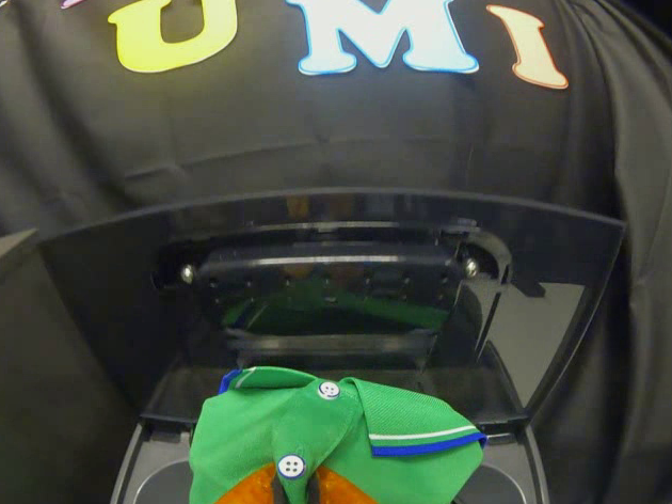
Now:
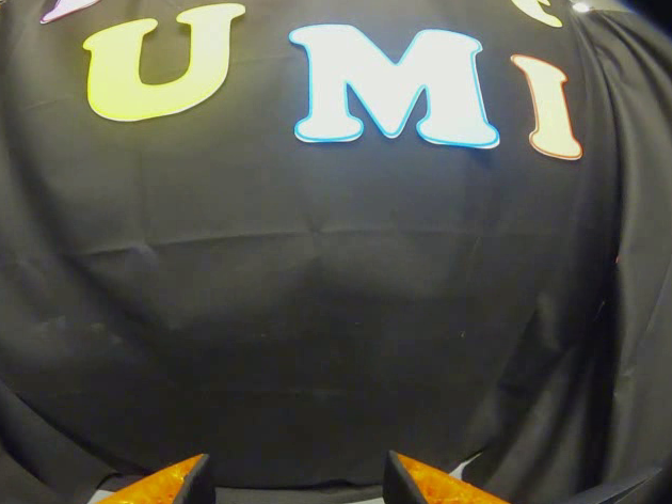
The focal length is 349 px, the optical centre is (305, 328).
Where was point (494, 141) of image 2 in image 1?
[474, 67]
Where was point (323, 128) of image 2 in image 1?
[322, 63]
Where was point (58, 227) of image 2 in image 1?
[98, 161]
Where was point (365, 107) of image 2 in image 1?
[356, 45]
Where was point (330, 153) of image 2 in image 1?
[330, 82]
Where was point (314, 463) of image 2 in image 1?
hidden
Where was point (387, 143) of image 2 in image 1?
[379, 72]
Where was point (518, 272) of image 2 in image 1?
[518, 182]
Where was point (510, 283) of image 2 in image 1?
[511, 191]
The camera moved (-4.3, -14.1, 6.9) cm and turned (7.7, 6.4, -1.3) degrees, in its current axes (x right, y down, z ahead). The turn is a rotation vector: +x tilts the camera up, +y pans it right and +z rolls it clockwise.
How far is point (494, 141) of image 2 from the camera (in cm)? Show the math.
In image 1: (474, 67)
Lens distortion: too large to triangulate
Depth by eye ~ 49.2 cm
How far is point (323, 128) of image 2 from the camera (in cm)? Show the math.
In image 1: (322, 63)
Lens distortion: too large to triangulate
Depth by eye ~ 49.2 cm
